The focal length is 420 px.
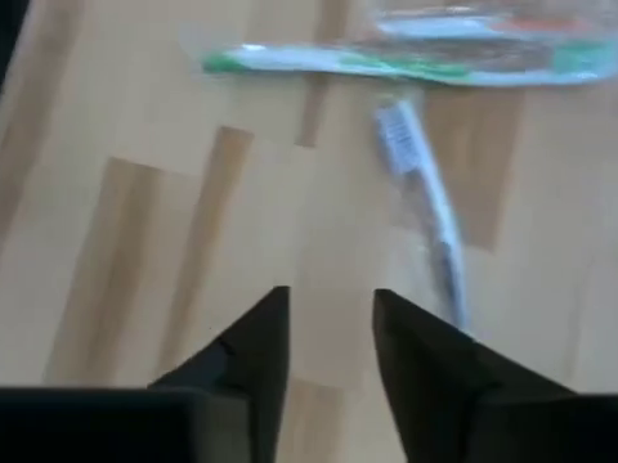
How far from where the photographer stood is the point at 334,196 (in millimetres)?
187

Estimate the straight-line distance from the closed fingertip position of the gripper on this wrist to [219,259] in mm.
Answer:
84

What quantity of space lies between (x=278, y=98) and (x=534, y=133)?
0.395 feet

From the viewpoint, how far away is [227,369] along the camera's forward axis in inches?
2.46

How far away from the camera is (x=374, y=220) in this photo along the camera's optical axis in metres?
0.19

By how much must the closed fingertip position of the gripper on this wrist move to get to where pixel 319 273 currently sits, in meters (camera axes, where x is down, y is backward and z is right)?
(-0.001, -0.073, -0.002)

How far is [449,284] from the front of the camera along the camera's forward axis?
0.19 metres

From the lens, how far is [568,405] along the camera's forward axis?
0.04 meters

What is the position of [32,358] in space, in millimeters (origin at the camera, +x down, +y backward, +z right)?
(53, -169, -116)

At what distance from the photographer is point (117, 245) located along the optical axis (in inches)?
6.96

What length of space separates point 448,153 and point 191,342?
142mm

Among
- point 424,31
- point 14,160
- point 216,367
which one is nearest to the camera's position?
point 216,367

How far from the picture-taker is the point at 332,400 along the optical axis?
0.18 m

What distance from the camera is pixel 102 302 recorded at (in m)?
0.17

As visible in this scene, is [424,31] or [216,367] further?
[424,31]

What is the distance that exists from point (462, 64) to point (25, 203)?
20.7 cm

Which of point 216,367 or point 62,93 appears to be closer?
point 216,367

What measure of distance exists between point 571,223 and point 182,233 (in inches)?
6.91

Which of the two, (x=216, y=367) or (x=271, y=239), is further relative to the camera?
(x=271, y=239)

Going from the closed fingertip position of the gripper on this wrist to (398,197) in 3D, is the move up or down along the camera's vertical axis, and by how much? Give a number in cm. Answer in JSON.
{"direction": "up", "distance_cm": 3.4}

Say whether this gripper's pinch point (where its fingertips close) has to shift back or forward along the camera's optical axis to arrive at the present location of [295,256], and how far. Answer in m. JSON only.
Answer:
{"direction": "forward", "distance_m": 0.073}

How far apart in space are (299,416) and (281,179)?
0.334 feet

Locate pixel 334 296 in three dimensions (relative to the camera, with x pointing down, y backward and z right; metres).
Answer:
(0.028, -0.182, 0.011)

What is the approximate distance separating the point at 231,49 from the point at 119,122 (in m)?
0.06

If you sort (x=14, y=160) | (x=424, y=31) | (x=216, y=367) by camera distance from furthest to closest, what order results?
1. (x=424, y=31)
2. (x=14, y=160)
3. (x=216, y=367)

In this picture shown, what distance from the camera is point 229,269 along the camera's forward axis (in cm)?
18.0

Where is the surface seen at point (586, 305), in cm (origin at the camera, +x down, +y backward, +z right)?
(3.3, -19.1, 12.4)
